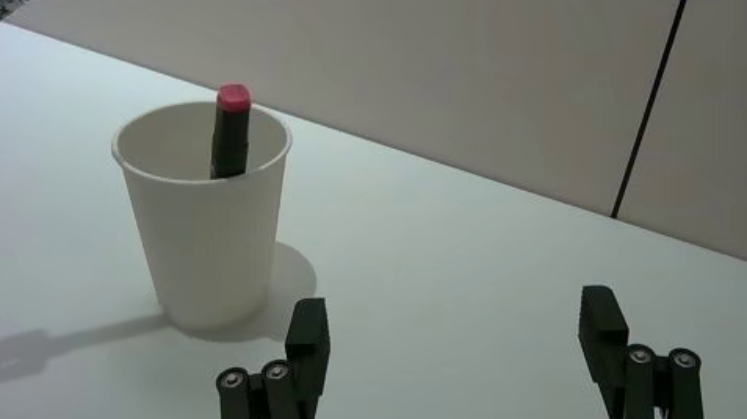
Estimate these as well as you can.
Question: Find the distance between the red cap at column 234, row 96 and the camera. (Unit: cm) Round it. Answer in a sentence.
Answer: The distance from the camera to the red cap at column 234, row 96 is 27 centimeters.

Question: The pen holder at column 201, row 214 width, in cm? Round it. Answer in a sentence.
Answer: The true width of the pen holder at column 201, row 214 is 7 centimeters.

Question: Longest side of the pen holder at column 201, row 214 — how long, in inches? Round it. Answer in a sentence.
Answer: Based on the photo, the length of the pen holder at column 201, row 214 is estimated at 5 inches.

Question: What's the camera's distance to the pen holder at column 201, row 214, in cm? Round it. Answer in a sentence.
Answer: From where the picture was taken, the pen holder at column 201, row 214 is about 30 centimeters away.

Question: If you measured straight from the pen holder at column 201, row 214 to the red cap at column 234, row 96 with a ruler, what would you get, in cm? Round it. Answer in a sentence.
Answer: Taking depth into account, the pen holder at column 201, row 214 and the red cap at column 234, row 96 are 7 centimeters apart.

